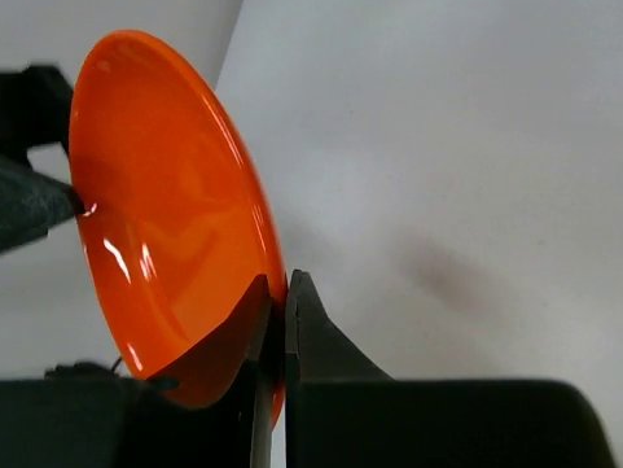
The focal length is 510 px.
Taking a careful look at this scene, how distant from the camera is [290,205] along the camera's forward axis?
0.472 m

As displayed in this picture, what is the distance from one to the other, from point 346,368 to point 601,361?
16.1 centimetres

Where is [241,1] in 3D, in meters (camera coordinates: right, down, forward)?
(-0.115, -0.380, 0.822)

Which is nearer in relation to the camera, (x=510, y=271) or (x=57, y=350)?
(x=510, y=271)

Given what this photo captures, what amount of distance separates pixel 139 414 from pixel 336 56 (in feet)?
1.490

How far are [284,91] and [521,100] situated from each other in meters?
0.329

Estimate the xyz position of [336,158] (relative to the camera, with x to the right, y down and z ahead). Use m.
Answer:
(0.020, -0.061, 0.416)

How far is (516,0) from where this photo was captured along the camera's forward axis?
0.906ft

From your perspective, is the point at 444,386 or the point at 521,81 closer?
the point at 444,386

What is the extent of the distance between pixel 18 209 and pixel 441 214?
213mm

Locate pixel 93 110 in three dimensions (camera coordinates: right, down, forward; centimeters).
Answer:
(-8.8, -5.0, 20.3)

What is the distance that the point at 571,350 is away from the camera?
0.209 metres

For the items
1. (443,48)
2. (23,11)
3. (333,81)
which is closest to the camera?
(443,48)

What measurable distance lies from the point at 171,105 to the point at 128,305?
9.8cm

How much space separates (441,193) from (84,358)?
0.794m

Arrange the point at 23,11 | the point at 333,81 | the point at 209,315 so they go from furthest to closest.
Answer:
1. the point at 23,11
2. the point at 333,81
3. the point at 209,315

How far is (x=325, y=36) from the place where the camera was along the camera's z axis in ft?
1.581

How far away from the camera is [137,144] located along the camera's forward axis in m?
0.199

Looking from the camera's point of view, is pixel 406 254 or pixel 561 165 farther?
pixel 406 254

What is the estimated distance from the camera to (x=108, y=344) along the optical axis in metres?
0.900

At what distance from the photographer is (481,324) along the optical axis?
0.252 m

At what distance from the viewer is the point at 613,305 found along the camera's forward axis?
198mm

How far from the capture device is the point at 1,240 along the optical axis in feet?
0.713
